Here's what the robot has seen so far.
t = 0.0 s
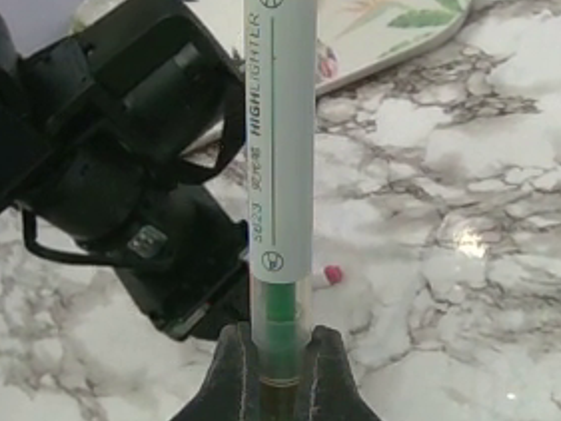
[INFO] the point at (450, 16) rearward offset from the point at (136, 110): 21.9 cm
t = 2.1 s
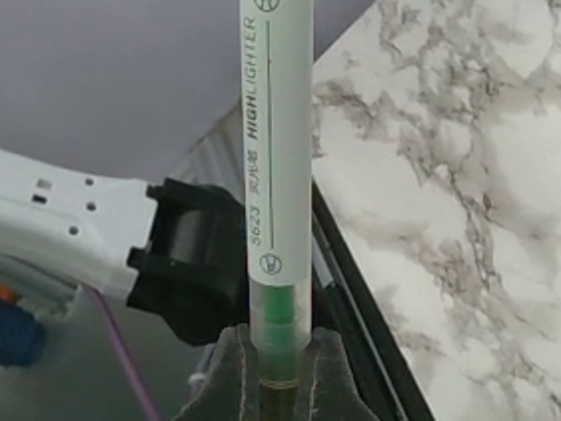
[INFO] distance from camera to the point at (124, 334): 74.0 cm
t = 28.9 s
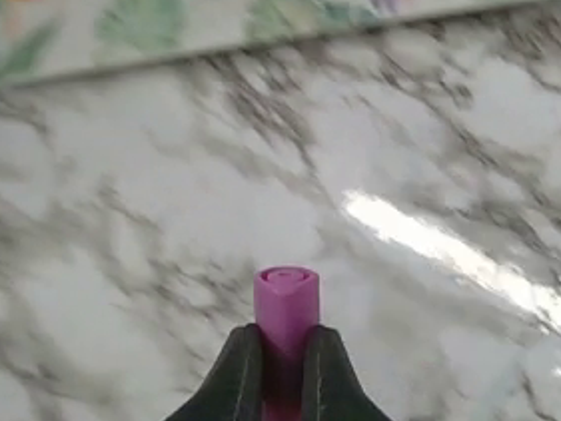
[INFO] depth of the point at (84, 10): 52.8 cm
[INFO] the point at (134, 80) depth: 50.1 cm
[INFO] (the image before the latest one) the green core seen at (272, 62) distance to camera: 10.6 cm
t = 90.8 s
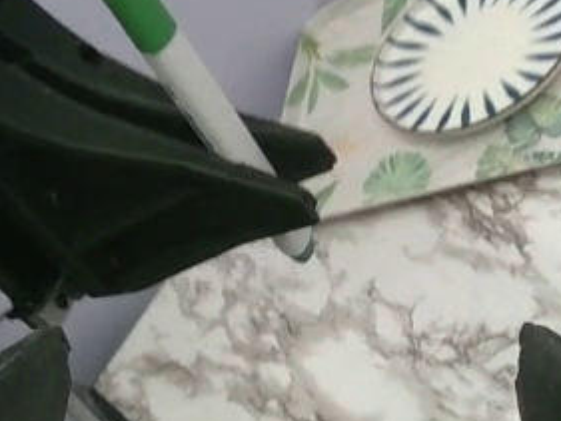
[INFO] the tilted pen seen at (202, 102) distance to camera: 22.1 cm
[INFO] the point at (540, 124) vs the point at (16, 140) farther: The point at (540, 124)
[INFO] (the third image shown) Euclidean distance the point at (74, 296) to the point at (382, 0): 24.9 cm
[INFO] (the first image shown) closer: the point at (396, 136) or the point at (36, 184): The point at (36, 184)
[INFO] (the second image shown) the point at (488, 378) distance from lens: 44.5 cm
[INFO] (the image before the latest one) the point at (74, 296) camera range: 47.7 cm
